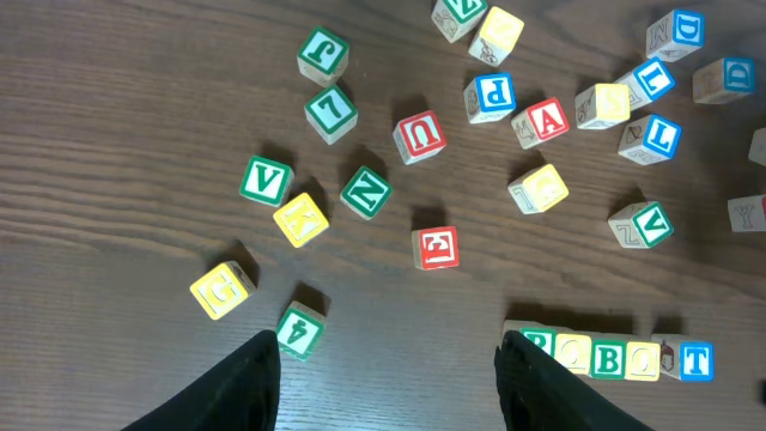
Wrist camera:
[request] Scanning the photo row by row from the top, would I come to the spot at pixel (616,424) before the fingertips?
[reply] No.
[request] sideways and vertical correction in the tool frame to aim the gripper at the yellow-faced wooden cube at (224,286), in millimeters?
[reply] The gripper should go 114 mm to the left and 93 mm down.
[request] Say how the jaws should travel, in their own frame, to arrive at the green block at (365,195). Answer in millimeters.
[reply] Using the gripper's own axes, the move from the fingertips to the green block at (365,195) is 15 mm to the left, 42 mm down and 197 mm forward.
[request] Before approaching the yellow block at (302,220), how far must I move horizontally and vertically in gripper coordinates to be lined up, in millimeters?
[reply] To line the gripper up with the yellow block at (302,220) in its own frame, it should move 61 mm to the left and 56 mm down.
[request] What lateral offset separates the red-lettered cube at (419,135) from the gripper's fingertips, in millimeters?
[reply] Something like 26 mm to the right.
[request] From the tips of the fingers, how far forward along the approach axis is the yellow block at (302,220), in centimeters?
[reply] Close to 18.2 cm.
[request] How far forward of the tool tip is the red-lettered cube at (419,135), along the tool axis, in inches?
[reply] 8.9 in ahead.
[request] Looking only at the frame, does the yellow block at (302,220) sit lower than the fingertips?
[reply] No.
